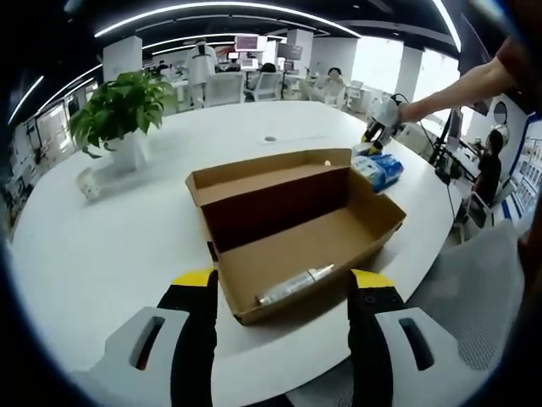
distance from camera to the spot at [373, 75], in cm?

about 367.3 centimetres

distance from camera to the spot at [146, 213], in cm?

about 31.6 centimetres

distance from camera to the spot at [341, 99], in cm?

about 290.5 centimetres

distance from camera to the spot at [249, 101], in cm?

about 255.4 centimetres

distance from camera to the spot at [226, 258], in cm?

about 26.7 centimetres

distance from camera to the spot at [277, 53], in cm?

about 280.8 centimetres

